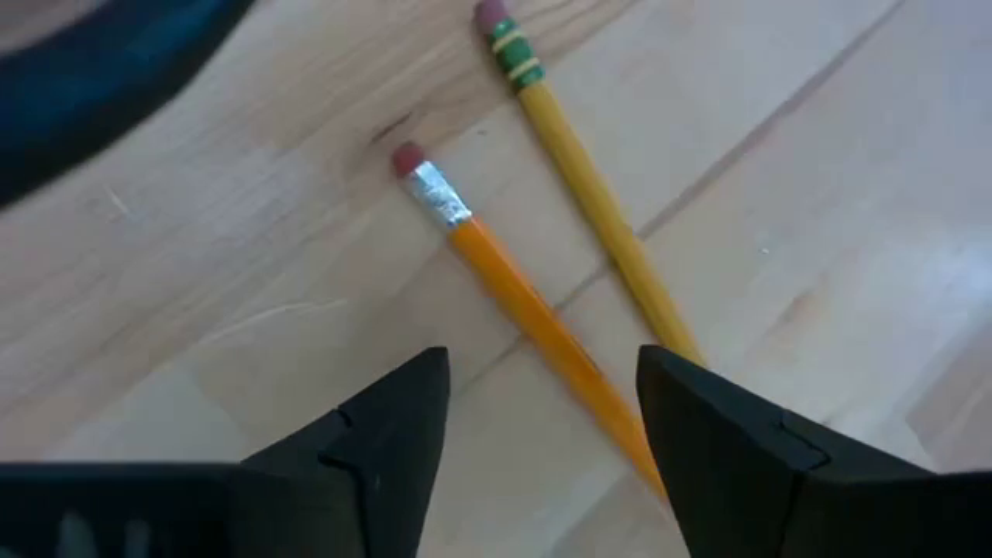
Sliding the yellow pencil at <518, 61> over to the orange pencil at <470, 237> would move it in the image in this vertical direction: down.
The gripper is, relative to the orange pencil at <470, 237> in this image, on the right.
